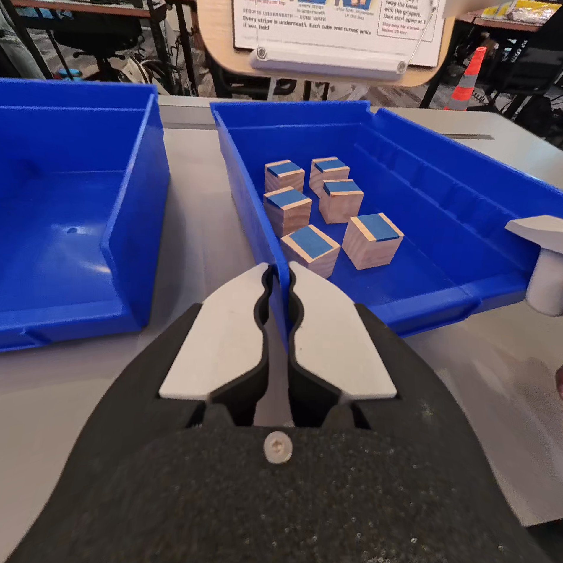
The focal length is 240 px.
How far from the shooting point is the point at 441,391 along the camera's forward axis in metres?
0.064

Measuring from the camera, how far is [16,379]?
17.7cm

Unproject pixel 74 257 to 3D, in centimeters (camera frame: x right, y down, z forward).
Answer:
(-21.6, -2.4, 24.8)

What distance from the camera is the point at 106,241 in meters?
0.134

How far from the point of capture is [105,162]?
341 millimetres

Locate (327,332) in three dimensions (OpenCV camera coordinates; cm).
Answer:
(1.6, 1.8, 8.1)

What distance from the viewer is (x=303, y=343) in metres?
0.077

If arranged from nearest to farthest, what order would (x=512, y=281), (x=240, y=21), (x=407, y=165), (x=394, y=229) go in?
1. (x=512, y=281)
2. (x=394, y=229)
3. (x=407, y=165)
4. (x=240, y=21)

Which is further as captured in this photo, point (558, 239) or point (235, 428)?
point (558, 239)

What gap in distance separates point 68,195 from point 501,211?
0.472 m

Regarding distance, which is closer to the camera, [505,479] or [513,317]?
[505,479]

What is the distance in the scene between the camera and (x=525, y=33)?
1920 mm

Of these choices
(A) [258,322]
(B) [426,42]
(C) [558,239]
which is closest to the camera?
(A) [258,322]

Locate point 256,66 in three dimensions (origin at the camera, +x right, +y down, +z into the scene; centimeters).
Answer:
(-3.2, -28.0, 31.2)

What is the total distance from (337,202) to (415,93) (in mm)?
4141

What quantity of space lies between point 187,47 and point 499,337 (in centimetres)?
271.9

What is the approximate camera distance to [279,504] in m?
0.041

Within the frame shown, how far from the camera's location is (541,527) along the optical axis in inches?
6.20

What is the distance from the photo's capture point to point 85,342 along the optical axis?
0.198 metres

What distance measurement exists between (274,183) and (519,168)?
50.9 cm

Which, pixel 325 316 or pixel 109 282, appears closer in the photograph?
pixel 325 316

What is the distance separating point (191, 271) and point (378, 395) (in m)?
0.228

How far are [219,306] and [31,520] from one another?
0.582 feet
